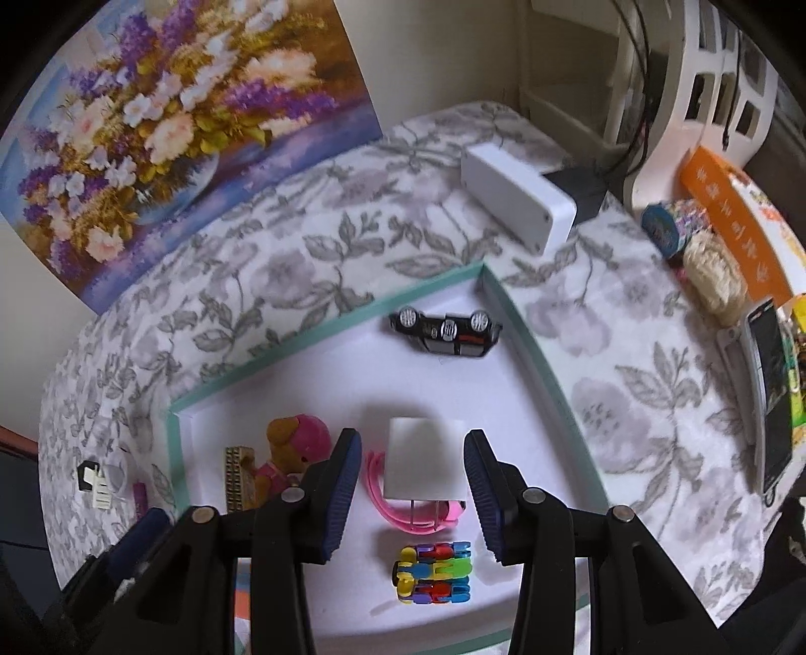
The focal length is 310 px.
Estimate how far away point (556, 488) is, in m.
0.168
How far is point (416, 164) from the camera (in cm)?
29.7
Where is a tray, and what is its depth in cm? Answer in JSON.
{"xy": [353, 374], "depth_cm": 22.1}
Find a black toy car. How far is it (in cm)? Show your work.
Pixel: (471, 335)
Opposite edges: (394, 329), (499, 334)
Apparent size = √((499 − 394)² + (334 − 329)²) = 105 px
True size ≈ 6.6 cm
Depth = focal length × true size / apparent size = 310 × 6.6 / 105 = 19.5 cm
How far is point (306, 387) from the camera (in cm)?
22.4
